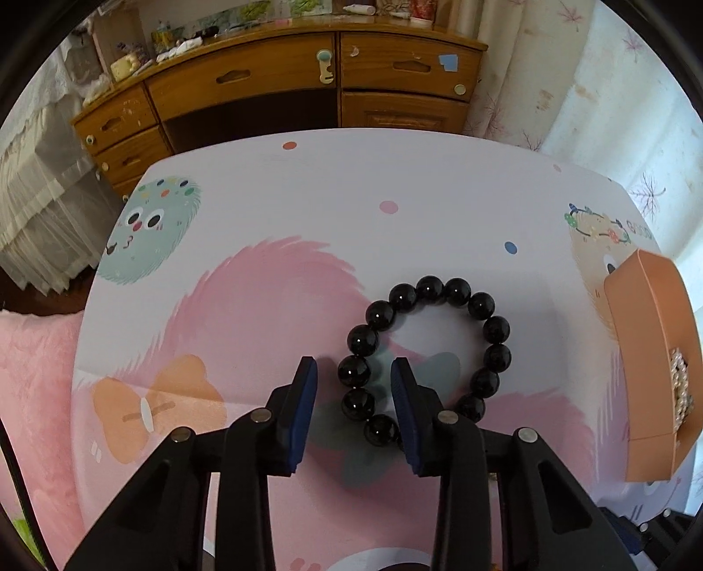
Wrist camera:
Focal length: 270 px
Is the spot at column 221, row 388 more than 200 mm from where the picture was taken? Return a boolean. false
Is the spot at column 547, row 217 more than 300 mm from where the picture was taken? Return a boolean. false
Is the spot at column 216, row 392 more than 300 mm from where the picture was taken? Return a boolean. false
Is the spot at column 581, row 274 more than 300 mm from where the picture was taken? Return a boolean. false
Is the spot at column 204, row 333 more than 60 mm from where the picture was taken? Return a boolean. true
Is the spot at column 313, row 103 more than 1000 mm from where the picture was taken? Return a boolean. false
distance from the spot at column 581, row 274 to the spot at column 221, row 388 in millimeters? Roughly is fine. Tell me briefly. 259 mm
